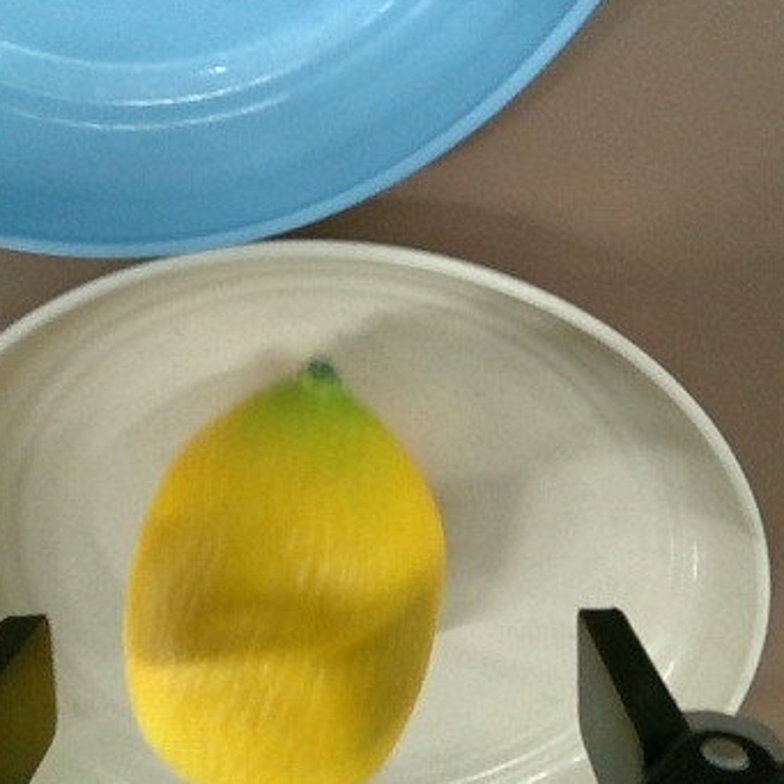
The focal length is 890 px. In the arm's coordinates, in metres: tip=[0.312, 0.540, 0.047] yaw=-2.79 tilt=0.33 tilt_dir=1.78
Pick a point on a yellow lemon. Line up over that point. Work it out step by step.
Yellow lemon: pixel (286, 598)
Going straight down, the gripper lands at: (319, 624)
Gap right in the image ≈ -0.006 m
Gap up in the image ≈ 0.005 m
Image right, in the arm's axes = (cos(yaw), sin(yaw)) = (cos(-2.79), sin(-2.79)) = (-0.939, -0.344)
Image up, in the arm's axes = (-sin(yaw), cos(yaw)) = (0.344, -0.939)
Move = gap right × image right + gap up × image up = -0.006 × (-0.939, -0.344) + 0.005 × (0.344, -0.939) = (0.007, -0.003) m
Goal = tip + move = (0.312, 0.540) + (0.007, -0.003) = (0.319, 0.537) m
Length of the move = √(0.007² + (-0.003)²) = 0.008 m
Already lined up (within 0.02 m)? 0.008 < 0.02, so yes
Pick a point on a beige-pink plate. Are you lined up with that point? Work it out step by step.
Beige-pink plate: pixel (626, 460)
Going straight down, the gripper lands at: (319, 624)
Gap right in the image ≈ 0.063 m
Gap up in the image ≈ 0.011 m
Image right, in the arm's axes = (cos(yaw), sin(yaw)) = (cos(-2.79), sin(-2.79)) = (-0.939, -0.344)
Image up, in the arm's axes = (-sin(yaw), cos(yaw)) = (0.344, -0.939)
Move = gap right × image right + gap up × image up = 0.063 × (-0.939, -0.344) + 0.011 × (0.344, -0.939) = (-0.055, -0.032) m
Goal = tip + move = (0.312, 0.540) + (-0.055, -0.032) = (0.257, 0.508) m
Length of the move = √((-0.055)² + (-0.032)²) = 0.064 m
Lined up (within 0.02 m)? 0.064 ≥ 0.02, so no
